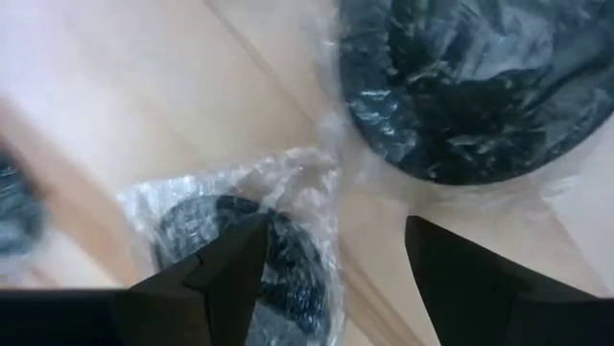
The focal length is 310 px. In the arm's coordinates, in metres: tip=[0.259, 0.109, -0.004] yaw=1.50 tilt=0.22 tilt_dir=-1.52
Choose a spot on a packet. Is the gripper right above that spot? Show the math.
Packet: pixel (297, 270)
Spot straight below the gripper: (340, 213)
Offset right in the picture ≈ -0.016 m
Offset up in the picture ≈ -0.027 m
Picture right, in the arm's axes = (cos(yaw), sin(yaw)) = (cos(1.50), sin(1.50)) = (0.071, 0.997)
Picture up, in the arm's axes = (-sin(yaw), cos(yaw)) = (-0.997, 0.071)
Move = offset right * picture right + offset up * picture up = -0.016 * (0.071, 0.997) + (-0.027) * (-0.997, 0.071) = (0.026, -0.018) m
New position = tip + move = (0.259, 0.109) + (0.026, -0.018) = (0.285, 0.091) m
Length of the move = sqrt(0.026^2 + (-0.018)^2) = 0.032 m
Lined up (within 0.02 m)? 0.032 >= 0.02, so no
